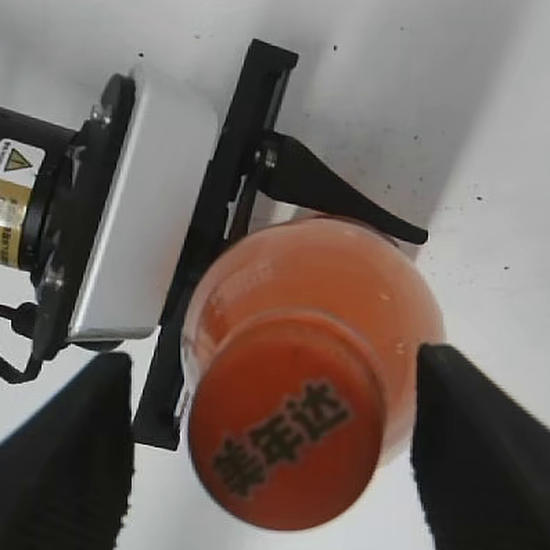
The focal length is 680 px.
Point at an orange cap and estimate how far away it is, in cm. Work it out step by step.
Position in the image: (286, 419)
Edge pixels: (273, 529), (300, 311)
Size in pixels = sqrt((300 - 273)**2 + (529 - 311)**2) = 220 px
Real size ~ 3.1 cm
Distance = focal length * real size / size in pixels = 680 * 3.1 / 220 = 9.6 cm
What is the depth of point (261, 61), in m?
0.249
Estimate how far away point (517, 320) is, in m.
0.319
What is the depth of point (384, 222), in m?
0.264
